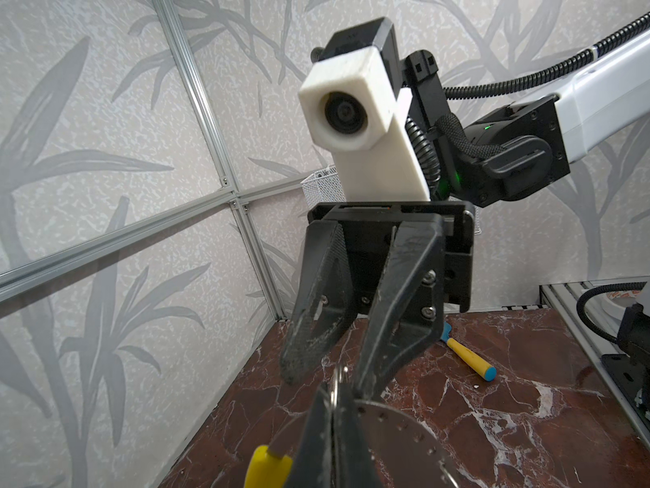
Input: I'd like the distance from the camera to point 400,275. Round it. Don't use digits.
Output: twelve centimetres
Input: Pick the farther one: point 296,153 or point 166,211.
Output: point 296,153
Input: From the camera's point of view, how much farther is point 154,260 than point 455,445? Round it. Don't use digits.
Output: nineteen centimetres
